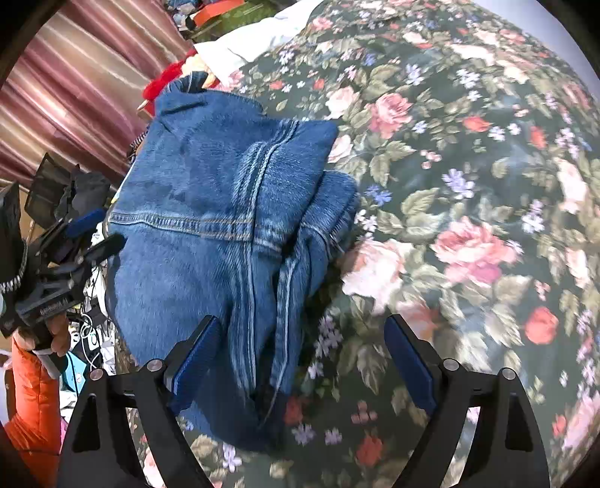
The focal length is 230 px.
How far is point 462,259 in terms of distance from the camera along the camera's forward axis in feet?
0.423

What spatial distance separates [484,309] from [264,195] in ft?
0.491

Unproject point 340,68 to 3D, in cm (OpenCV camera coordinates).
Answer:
(5.0, -24.3, 22.9)

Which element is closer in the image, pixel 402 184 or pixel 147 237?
pixel 147 237

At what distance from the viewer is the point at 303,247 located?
0.390ft

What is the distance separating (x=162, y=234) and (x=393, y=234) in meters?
0.175

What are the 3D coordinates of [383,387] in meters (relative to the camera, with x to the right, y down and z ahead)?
(0.049, 0.082, 0.117)

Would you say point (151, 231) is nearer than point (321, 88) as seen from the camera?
Yes

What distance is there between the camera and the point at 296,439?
11.9cm

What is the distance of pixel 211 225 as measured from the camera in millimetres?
127

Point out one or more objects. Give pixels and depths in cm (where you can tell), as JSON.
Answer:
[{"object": "striped curtain", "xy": [75, 75]}, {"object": "bedspread", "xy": [469, 188], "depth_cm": 14.2}]

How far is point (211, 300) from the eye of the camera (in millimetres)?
117

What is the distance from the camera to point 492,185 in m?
0.127

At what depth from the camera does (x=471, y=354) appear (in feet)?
0.334

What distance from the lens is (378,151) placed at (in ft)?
0.652

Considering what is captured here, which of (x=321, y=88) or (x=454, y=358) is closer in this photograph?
(x=454, y=358)

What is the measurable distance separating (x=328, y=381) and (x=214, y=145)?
17.6 centimetres
